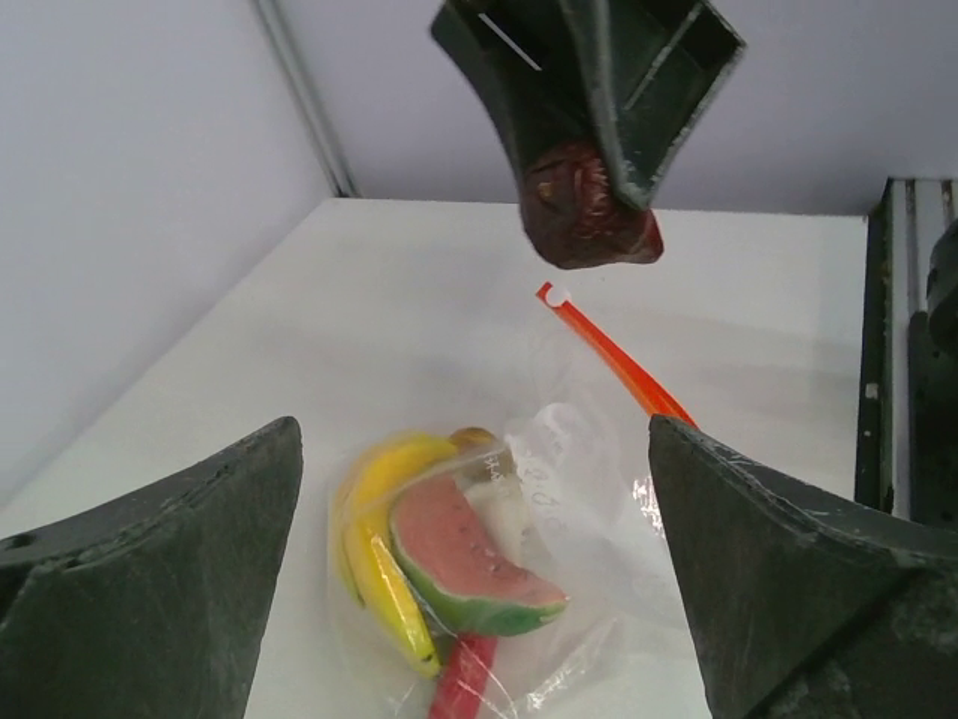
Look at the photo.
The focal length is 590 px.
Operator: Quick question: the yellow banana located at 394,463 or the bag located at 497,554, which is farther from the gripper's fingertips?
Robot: the yellow banana
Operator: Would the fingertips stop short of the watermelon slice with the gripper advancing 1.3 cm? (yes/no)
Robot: yes
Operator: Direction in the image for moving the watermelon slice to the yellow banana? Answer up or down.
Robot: up
